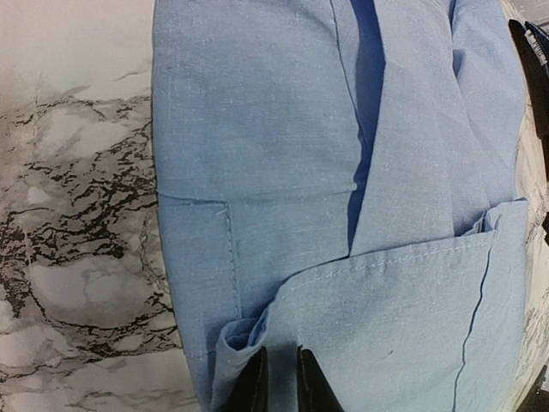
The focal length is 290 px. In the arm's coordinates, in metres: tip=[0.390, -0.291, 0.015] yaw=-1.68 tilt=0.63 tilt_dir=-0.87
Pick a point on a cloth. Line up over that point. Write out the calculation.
Cloth: pixel (344, 218)
Going straight down, the gripper lands at: (282, 362)
Offset right in the image ≈ 0.025 m
Offset up in the image ≈ 0.050 m
Image right, in the arm's axes = (cos(yaw), sin(yaw)) = (cos(-1.68), sin(-1.68)) = (-0.109, -0.994)
Image up, in the arm's axes = (-sin(yaw), cos(yaw)) = (0.994, -0.109)
Move = offset right × image right + offset up × image up = 0.025 × (-0.109, -0.994) + 0.050 × (0.994, -0.109) = (0.047, -0.030) m
Goal = tip + move = (0.390, -0.291) + (0.047, -0.030) = (0.437, -0.321) m
Distance to move = √(0.047² + (-0.030)²) = 0.056 m
Lined up before the move (within 0.02 m)? 0.056 ≥ 0.02, so no
